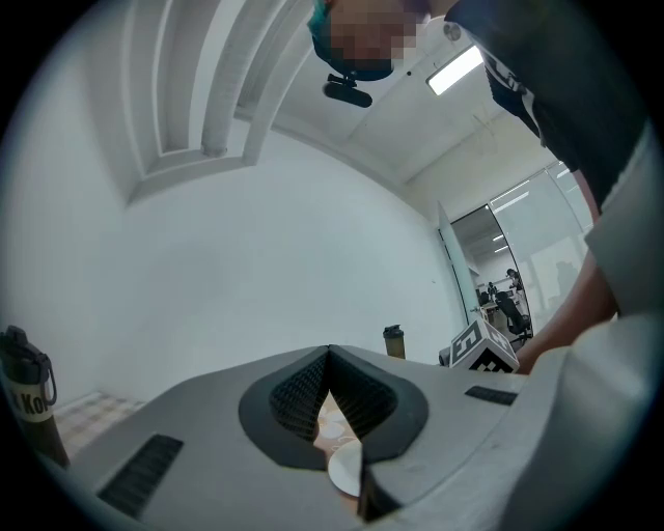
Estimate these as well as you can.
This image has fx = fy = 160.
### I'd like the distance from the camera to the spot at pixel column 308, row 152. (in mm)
1095

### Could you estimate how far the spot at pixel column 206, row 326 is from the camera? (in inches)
16.9

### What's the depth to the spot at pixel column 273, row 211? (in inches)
28.9

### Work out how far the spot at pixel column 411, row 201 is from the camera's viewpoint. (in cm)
244.6

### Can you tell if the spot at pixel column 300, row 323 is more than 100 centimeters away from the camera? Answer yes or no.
No.

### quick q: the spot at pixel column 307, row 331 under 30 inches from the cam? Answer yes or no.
Yes.

